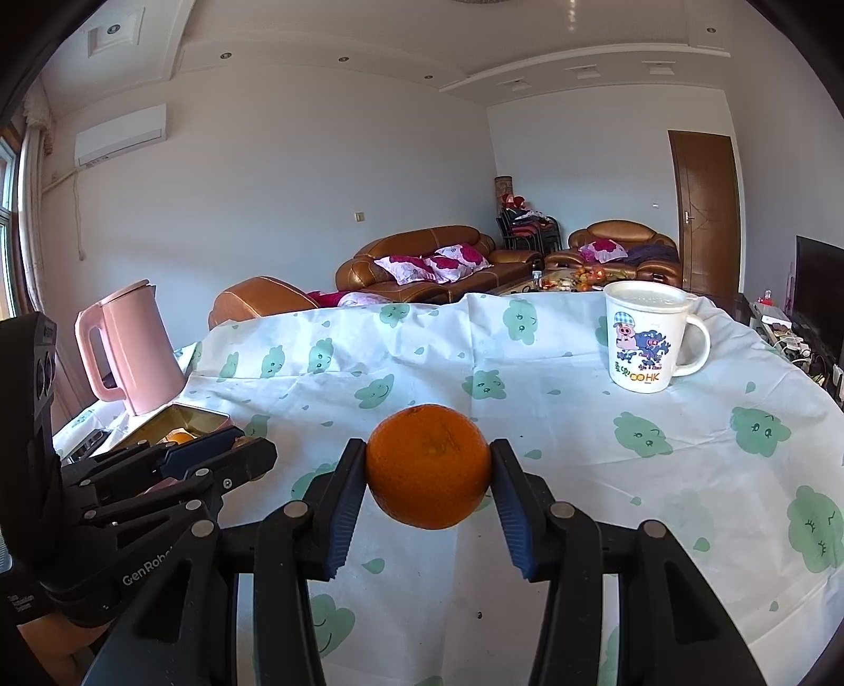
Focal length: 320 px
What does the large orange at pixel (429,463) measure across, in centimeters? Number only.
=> 4.3
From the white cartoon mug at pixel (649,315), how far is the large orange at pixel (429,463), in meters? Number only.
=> 0.254
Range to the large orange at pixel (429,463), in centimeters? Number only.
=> 10.0
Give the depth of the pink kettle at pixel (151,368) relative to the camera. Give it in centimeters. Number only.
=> 40.3
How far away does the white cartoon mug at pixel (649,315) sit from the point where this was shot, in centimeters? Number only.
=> 23.9
